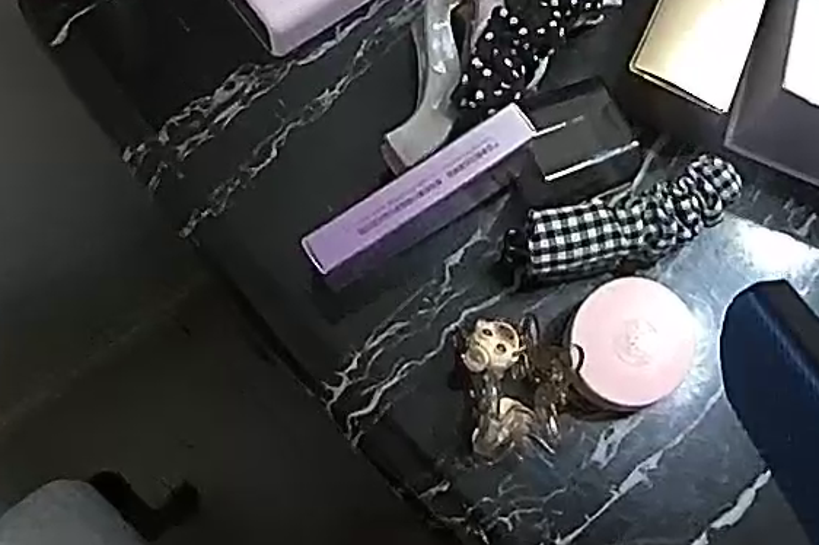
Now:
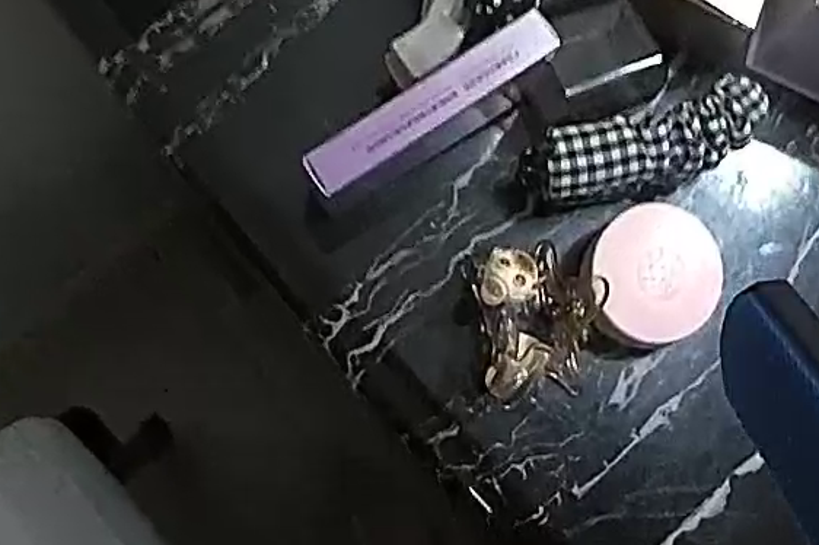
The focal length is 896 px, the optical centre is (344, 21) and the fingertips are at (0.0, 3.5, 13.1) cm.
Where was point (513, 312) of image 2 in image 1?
[496, 378]
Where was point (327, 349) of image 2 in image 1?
[328, 412]
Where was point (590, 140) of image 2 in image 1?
[569, 220]
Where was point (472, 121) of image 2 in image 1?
[462, 204]
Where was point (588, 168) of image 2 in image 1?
[566, 246]
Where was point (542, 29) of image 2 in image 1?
[520, 121]
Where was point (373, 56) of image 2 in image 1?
[372, 145]
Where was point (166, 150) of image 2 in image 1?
[184, 232]
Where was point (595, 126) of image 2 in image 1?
[573, 207]
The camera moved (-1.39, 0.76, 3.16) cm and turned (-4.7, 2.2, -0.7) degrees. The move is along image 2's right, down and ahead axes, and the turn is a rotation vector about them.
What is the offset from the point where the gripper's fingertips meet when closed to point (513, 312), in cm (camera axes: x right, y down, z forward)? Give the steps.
In image 1: (496, 378)
Lens distortion: large, but it has little effect on this depth
Corrected for the turn = (496, 378) rotated by (4.7, -2.2, 0.7) degrees = (453, 295)
Disparity in x = 453 - 513 = -60 px
Pixels from centre = 453 - 344 = 109 px
Depth = (focal length * move right - pixels from centre * move ahead) / disparity = (896 * (-1.39) - 109 * 3.16) / (-60) = (-1245.44 - 344.44) / (-60) = -1589.88 / (-60) = 26.5 cm
Right of the camera ≈ 5.3 cm
Down from the camera ≈ 9.1 cm
From the fingertips = (right, down, depth) - fingertips = (5.3, 9.1, 26.5) - (0.0, 3.5, 13.1) = (5.3, 5.6, 13.4) cm
Between the fingers? no
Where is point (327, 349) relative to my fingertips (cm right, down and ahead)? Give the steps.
In image 1: (328, 412)
Lens distortion: large, but it has little effect on this depth
Corrected for the turn = (328, 412) rotated by (4.7, -2.2, 0.7) degrees = (290, 327)
Disparity in x = 290 - 327 = -37 px
Pixels from centre = 290 - 344 = -54 px
Depth = (focal length * move right - pixels from centre * move ahead) / disparity = (896 * (-1.39) - (-54) * 3.16) / (-37) = (-1245.44 - (-170.64)) / (-37) = -1074.8 / (-37) = 29.0 cm
Right of the camera ≈ -0.6 cm
Down from the camera ≈ 11.1 cm
From the fingertips = (right, down, depth) - fingertips = (-0.6, 11.1, 29.0) - (0.0, 3.5, 13.1) = (-0.6, 7.6, 15.9) cm
Between the fingers? no
